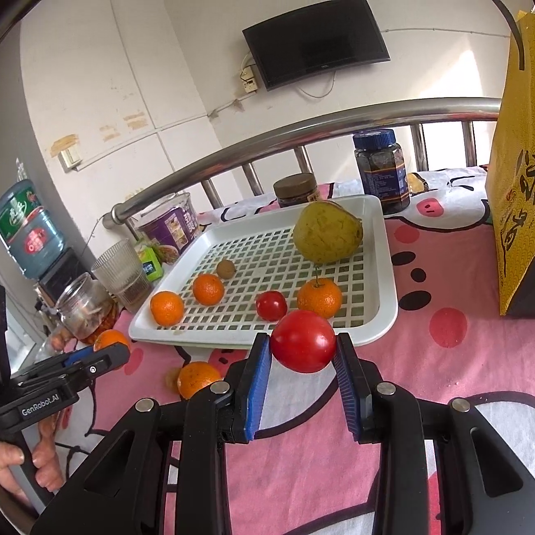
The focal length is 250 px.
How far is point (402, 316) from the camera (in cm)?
21.0
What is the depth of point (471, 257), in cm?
23.3
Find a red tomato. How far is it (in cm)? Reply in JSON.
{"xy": [302, 340], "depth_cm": 10.5}
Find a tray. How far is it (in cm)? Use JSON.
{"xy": [257, 242], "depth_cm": 39.0}
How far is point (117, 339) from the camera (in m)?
0.167
